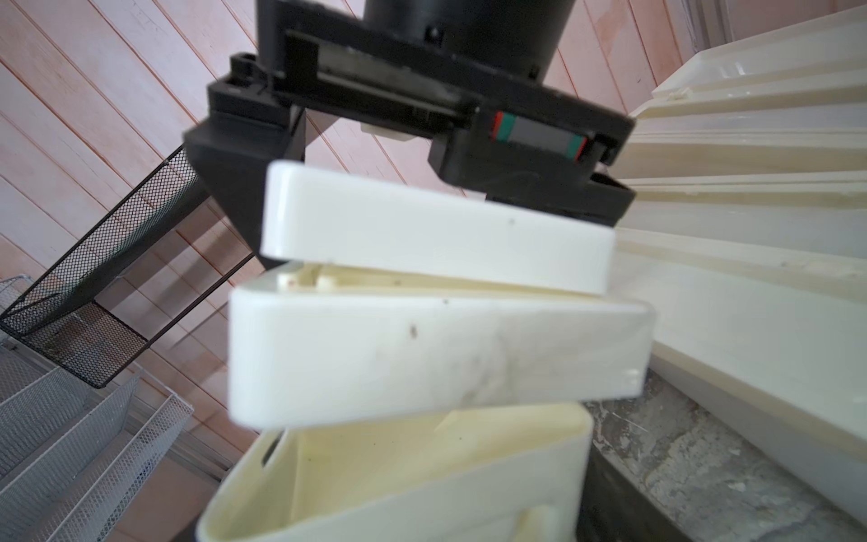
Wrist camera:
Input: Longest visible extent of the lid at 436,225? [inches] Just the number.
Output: 2.6
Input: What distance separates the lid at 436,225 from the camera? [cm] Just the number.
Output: 5.3
